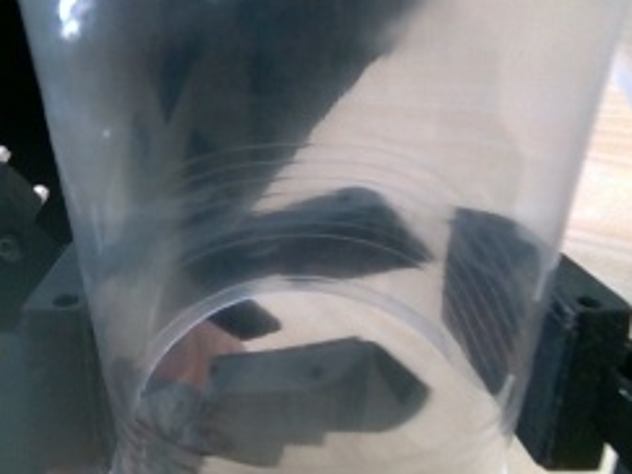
| est. distance the spot at <326, 462> to the spot at <414, 108> (millimeters) | 42 |
| range to the spot at <22, 300> (millimeters) | 161 |
| the spot at <578, 376> vs the spot at <630, 207> closest | spot at <578, 376> |
| nearest to cam (the spot at <594, 342>|the spot at <414, 108>) | spot at <414, 108> |
